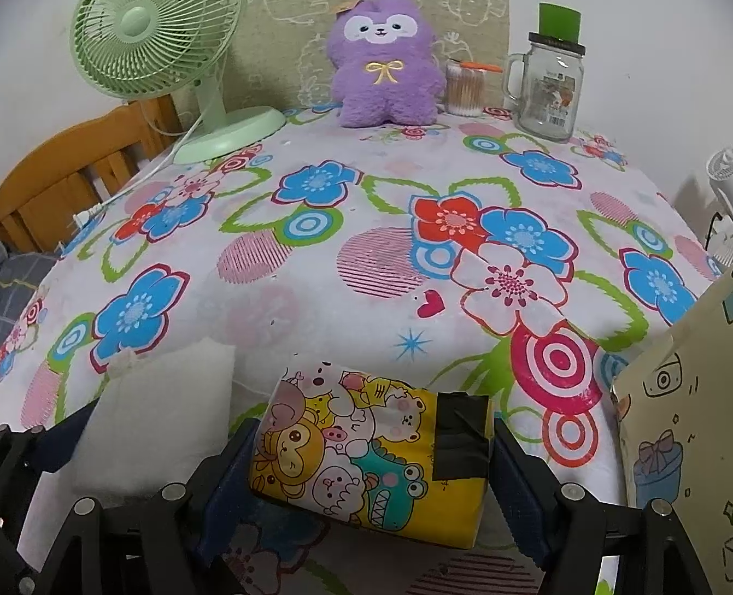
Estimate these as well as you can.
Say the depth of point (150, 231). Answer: approximately 10.4 inches
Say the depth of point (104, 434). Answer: approximately 4.0 inches
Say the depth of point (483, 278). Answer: approximately 7.3 inches
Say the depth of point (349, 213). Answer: approximately 9.5 inches
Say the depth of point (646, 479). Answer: approximately 3.1 inches
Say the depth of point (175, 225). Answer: approximately 10.4 inches
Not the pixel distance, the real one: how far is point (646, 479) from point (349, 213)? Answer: approximately 9.3 inches
